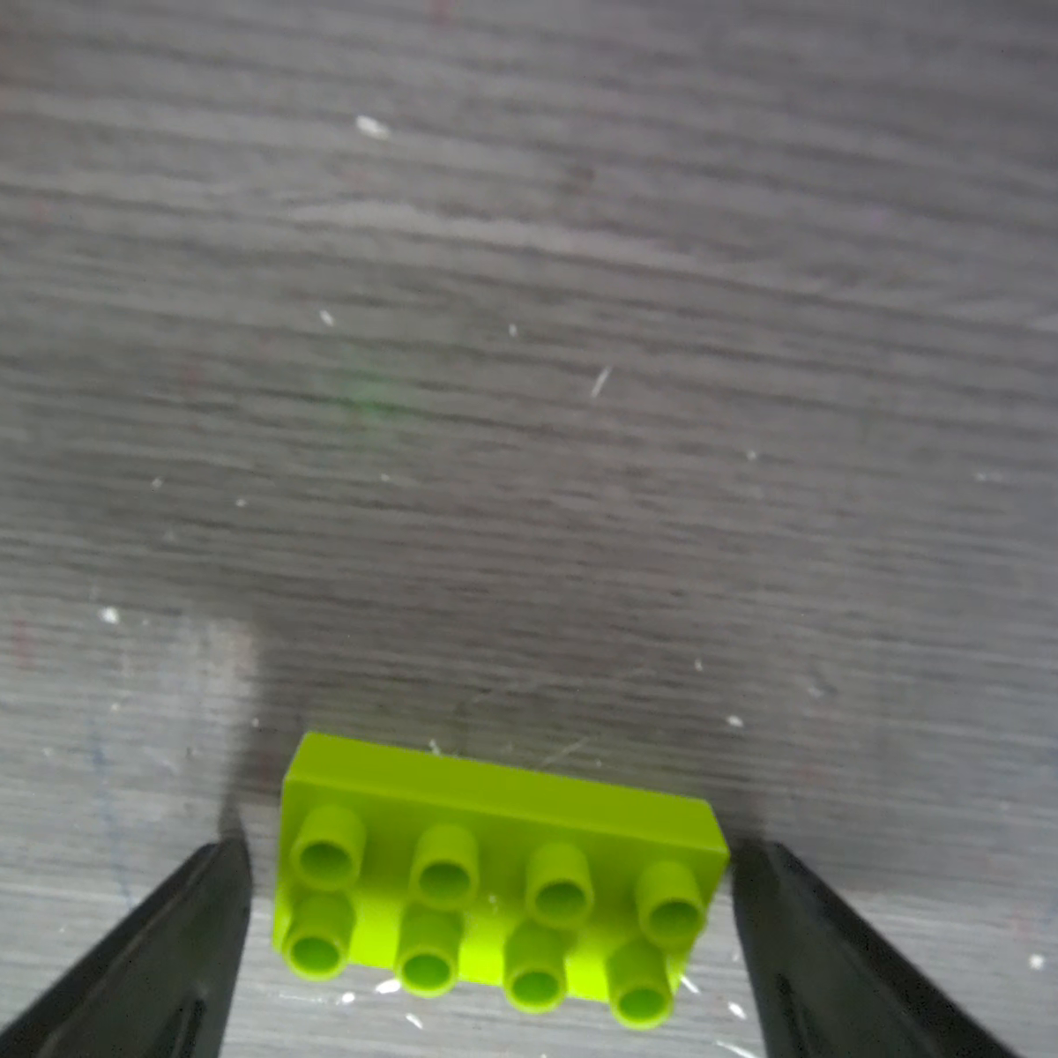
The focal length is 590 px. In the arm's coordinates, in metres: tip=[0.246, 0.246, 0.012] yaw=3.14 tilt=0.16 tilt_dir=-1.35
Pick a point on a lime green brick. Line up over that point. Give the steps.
Lime green brick: at (500, 903)
Going straight down, the gripper lands at: (516, 870)
Gap right in the picture ≈ -0.002 m
Gap up in the picture ≈ 0.005 m (as if seen from straight overhead; perspective puts the point's pixel below the landing spot)
Picture right, in the arm's axes = (cos(yaw), sin(yaw)) = (cos(3.14), sin(3.14)) = (-1.000, 0.002)
Picture up, in the arm's axes = (-sin(yaw), cos(yaw)) = (-0.002, -1.000)
Move = gap right * picture right + gap up * picture up = -0.002 * (-1.000, 0.002) + 0.005 * (-0.002, -1.000) = (0.002, -0.005) m
Target = tip + move = (0.246, 0.246) + (0.002, -0.005) = (0.248, 0.241) m
Distance to move = sqrt(0.002^2 + (-0.005)^2) = 0.005 m
Already lined up (within 0.02 m)? 0.005 < 0.02, so yes
